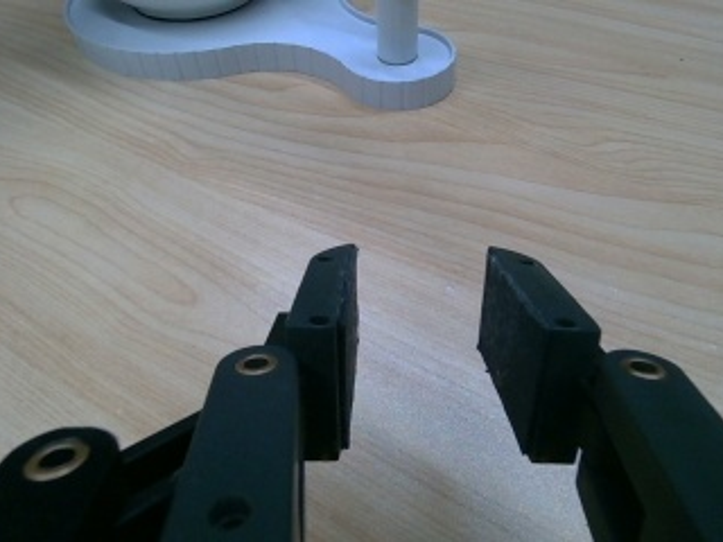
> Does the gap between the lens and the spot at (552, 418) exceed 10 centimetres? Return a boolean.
false
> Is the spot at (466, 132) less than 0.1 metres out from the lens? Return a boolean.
false
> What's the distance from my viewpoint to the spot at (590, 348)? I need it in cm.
7.2
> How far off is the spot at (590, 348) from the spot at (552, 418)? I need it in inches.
0.5
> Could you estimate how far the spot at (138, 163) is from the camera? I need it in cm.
21.8
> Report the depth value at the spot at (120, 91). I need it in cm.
25.7
